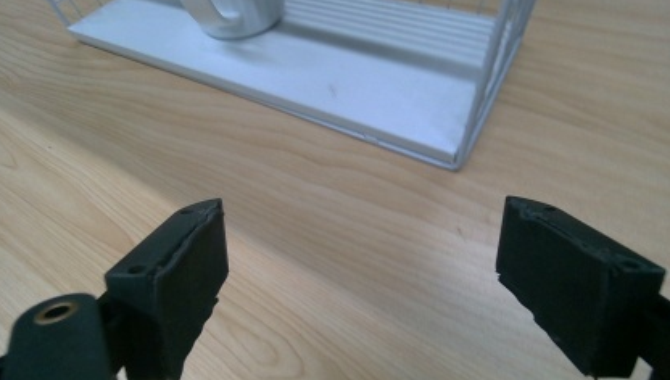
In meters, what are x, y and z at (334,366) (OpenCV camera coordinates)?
(0.000, 0.082, 0.163)

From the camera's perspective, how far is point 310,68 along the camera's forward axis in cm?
26.9

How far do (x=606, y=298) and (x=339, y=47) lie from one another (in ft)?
0.848

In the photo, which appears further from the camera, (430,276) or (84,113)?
(84,113)

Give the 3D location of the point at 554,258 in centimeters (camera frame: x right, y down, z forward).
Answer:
(4.8, 1.5, 7.7)

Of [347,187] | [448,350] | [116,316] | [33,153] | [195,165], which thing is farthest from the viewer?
[33,153]

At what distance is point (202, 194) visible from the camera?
227mm

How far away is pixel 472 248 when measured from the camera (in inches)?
7.51

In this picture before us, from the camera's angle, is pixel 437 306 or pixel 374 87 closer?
pixel 437 306

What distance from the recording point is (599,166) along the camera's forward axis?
0.699 feet

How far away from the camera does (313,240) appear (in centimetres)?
20.2

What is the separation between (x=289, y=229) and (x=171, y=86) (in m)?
0.182

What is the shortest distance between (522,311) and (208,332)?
0.511ft

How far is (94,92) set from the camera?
0.990 ft

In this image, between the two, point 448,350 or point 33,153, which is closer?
point 448,350

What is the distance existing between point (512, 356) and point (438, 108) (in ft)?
0.489

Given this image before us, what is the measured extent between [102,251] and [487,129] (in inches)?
10.14

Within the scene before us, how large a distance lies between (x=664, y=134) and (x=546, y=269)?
0.729 ft

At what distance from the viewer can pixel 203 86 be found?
0.292 meters

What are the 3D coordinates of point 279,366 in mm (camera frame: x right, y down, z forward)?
(-26, 83, 165)

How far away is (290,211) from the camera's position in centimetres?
21.4

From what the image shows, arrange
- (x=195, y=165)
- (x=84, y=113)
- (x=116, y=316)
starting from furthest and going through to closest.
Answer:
(x=84, y=113) → (x=195, y=165) → (x=116, y=316)

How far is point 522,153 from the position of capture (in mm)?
224
